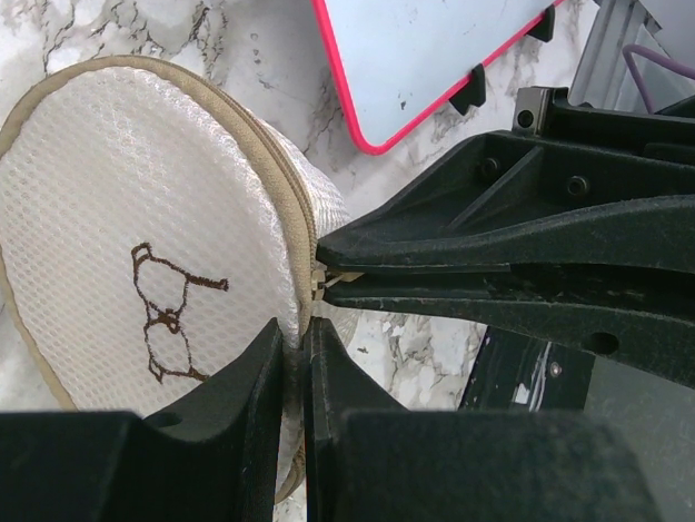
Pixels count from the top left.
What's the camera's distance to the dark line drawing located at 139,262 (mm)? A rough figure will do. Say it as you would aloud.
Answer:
one hundred fifty-three millimetres
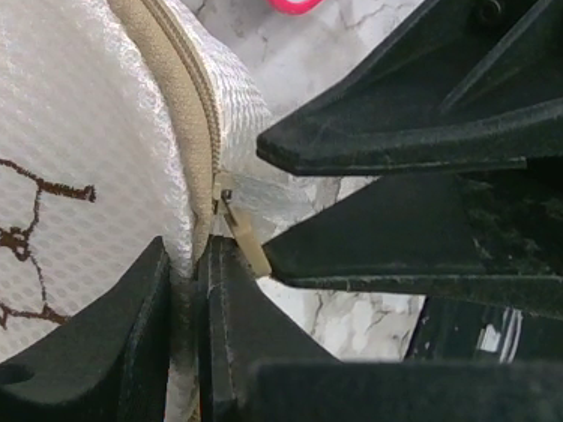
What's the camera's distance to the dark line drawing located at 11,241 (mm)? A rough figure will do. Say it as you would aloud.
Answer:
one hundred fifty-five millimetres
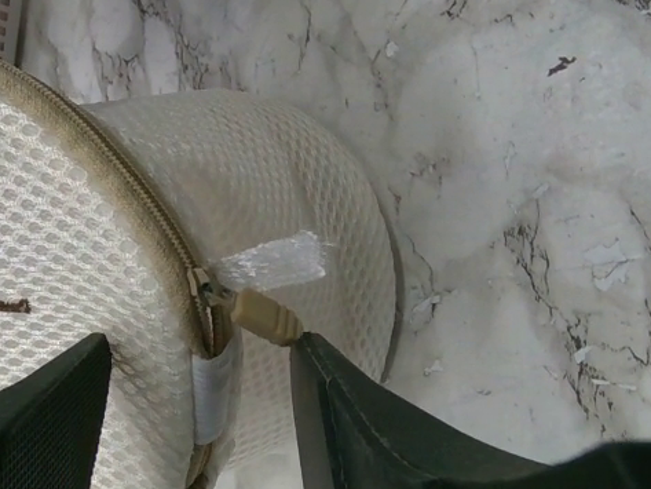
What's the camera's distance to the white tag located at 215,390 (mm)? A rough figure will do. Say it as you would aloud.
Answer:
one hundred thirty-five millimetres
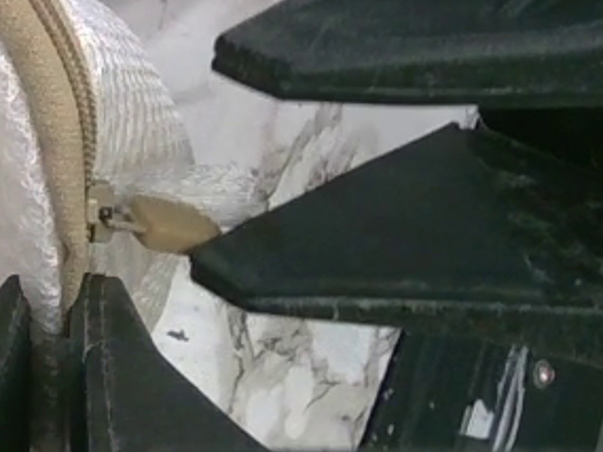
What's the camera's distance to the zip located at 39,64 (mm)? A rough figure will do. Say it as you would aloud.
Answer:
one hundred twenty-three millimetres
